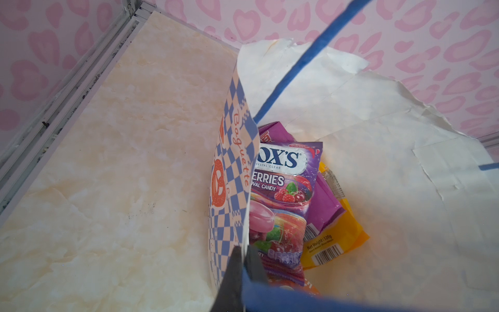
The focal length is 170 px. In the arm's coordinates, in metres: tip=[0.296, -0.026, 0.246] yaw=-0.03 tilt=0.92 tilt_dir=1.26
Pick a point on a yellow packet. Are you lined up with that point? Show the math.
Yellow packet: at (343, 235)
Spot straight below the gripper: (220, 250)
Gap right in the image ≈ 0.198 m
Gap up in the image ≈ 0.010 m
Image right, in the arm's axes = (cos(yaw), sin(yaw)) = (cos(-0.03), sin(-0.03)) = (1.000, -0.030)
Image up, in the arm's axes = (-sin(yaw), cos(yaw)) = (0.030, 1.000)
Move = gap right × image right + gap up × image up = 0.198 × (1.000, -0.030) + 0.010 × (0.030, 1.000) = (0.198, 0.004) m
Goal = tip + move = (0.296, -0.026) + (0.198, 0.004) = (0.494, -0.022) m
Distance to move = √(0.198² + 0.004²) = 0.198 m
Lined up (within 0.02 m)? 0.198 ≥ 0.02, so no
